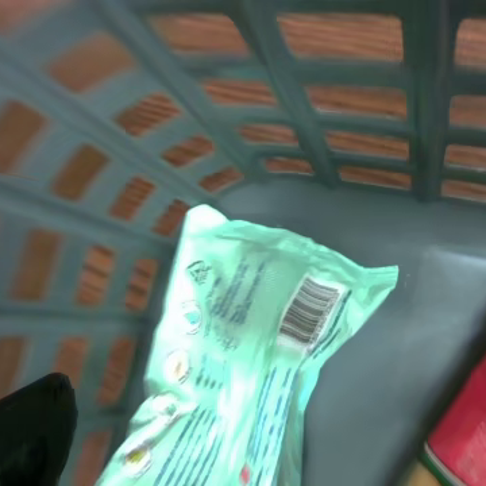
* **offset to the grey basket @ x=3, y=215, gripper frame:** 79 mm to the left, 28 mm up, 38 mm forward.
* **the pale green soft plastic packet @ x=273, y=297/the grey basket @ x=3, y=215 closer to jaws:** The pale green soft plastic packet.
